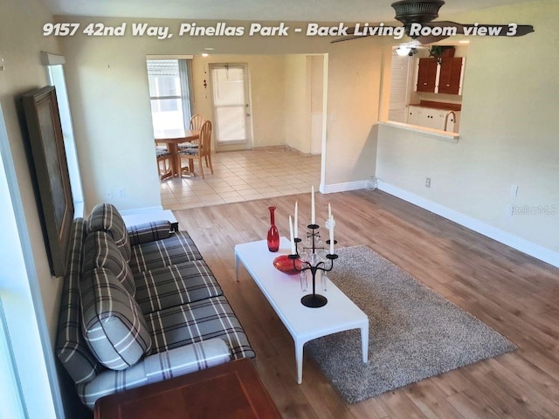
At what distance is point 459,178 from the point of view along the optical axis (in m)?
4.88

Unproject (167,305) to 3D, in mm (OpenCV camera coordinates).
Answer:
(-660, 563, 2529)

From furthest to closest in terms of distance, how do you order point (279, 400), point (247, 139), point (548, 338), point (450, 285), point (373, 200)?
point (247, 139) > point (373, 200) > point (450, 285) > point (548, 338) > point (279, 400)

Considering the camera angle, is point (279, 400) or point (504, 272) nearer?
point (279, 400)

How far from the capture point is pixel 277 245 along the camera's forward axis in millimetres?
3285

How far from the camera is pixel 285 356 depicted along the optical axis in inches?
107

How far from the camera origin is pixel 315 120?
870 centimetres

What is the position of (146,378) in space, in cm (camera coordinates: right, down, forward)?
(-55, 70, 178)

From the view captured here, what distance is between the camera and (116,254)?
2.54 meters

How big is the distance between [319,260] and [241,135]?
6956 mm

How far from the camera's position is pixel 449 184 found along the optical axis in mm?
5055

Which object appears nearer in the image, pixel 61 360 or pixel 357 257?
pixel 61 360

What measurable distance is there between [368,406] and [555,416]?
0.95 meters

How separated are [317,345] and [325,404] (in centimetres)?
51

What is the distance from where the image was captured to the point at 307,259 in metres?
2.65

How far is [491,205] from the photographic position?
4516 mm

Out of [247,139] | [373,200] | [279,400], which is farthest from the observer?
[247,139]

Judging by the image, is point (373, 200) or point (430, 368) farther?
point (373, 200)

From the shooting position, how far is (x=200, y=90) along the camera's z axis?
28.6ft

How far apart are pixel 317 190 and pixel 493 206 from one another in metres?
2.55

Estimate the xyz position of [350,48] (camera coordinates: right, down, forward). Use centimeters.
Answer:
(94, -213, 568)

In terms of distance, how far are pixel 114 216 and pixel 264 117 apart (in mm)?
6645

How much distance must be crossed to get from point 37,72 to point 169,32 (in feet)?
7.97
